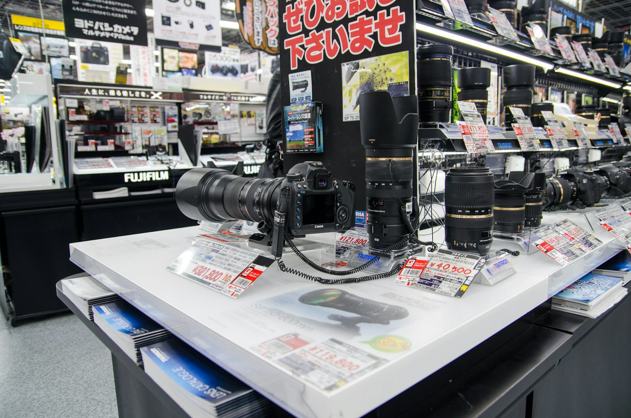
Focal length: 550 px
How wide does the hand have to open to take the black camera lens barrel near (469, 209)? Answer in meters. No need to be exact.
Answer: around 0.08 metres
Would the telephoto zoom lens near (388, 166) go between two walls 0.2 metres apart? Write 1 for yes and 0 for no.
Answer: 1
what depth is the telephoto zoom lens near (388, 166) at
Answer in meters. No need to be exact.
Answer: around 0.91 metres
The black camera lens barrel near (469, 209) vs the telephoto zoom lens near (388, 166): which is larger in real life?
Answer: the telephoto zoom lens
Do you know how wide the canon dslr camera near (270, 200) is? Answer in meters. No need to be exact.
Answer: around 0.12 metres
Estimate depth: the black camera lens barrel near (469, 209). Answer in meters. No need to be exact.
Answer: around 0.92 metres
